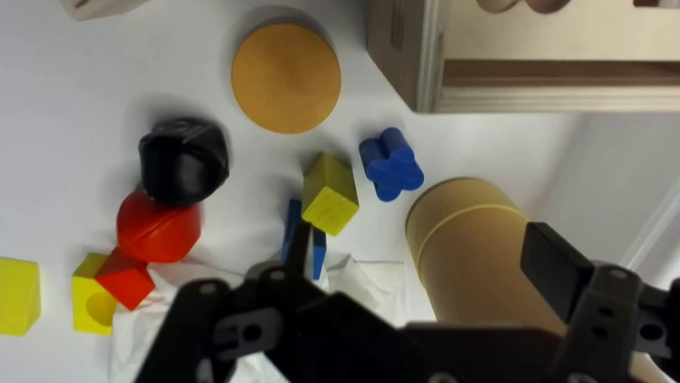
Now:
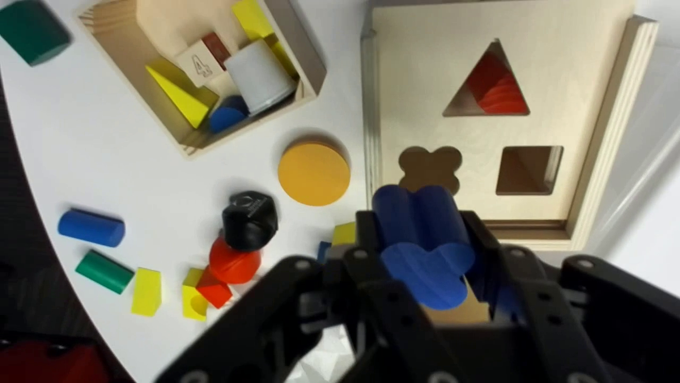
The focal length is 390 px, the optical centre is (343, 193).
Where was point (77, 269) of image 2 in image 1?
out of view
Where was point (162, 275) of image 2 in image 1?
[41, 270]
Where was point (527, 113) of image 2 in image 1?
out of view
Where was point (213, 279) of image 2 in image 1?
[124, 259]
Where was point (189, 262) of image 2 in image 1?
[86, 244]
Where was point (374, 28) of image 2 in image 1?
out of view
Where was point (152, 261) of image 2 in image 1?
[25, 247]
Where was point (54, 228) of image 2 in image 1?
out of view
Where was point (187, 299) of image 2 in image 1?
[80, 300]
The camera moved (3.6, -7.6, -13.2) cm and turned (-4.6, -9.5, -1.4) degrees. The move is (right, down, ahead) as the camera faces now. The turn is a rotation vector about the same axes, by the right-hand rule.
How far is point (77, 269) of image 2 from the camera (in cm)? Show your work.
Same point in image 1: out of view, so can't triangulate
Estimated depth ≈ 47.6 cm
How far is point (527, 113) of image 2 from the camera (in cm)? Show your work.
Same point in image 1: out of view, so can't triangulate
Estimated depth ≈ 22.2 cm
